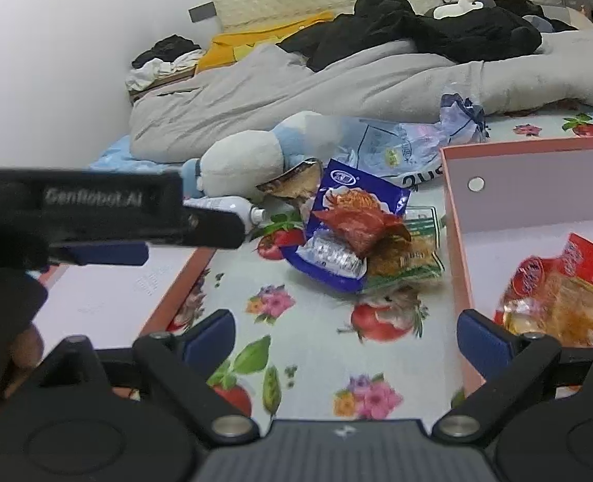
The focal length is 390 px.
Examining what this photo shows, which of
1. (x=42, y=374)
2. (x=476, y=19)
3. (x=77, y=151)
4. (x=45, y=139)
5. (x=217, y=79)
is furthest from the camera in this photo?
(x=77, y=151)

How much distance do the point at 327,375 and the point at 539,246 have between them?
0.905ft

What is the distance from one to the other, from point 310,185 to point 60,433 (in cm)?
49.7

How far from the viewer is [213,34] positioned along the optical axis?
6.447 ft

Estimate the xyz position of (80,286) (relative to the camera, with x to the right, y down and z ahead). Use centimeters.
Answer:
(-35.4, 7.5, 55.9)

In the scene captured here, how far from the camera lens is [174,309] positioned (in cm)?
45.5

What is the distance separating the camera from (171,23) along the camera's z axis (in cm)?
197.1

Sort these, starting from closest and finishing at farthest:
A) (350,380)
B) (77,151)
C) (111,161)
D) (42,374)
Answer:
(42,374) < (350,380) < (111,161) < (77,151)

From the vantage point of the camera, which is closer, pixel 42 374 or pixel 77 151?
pixel 42 374

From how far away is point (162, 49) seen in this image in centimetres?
187.8

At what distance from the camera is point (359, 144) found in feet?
1.93

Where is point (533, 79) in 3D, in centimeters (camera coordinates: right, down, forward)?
(44.3, -30.8, 58.8)

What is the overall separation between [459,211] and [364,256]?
0.12 m

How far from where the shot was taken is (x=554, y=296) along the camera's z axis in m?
0.30

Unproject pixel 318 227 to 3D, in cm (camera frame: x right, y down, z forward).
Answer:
(2.8, -1.8, 49.0)

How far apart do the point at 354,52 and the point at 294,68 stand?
193 mm

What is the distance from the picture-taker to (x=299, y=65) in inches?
39.10

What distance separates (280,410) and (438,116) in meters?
0.56

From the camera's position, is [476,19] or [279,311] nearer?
[279,311]

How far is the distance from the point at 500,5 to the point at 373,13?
0.71 meters

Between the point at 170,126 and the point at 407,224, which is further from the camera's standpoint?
the point at 170,126

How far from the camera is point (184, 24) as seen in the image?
1.96 m

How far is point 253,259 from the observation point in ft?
1.67
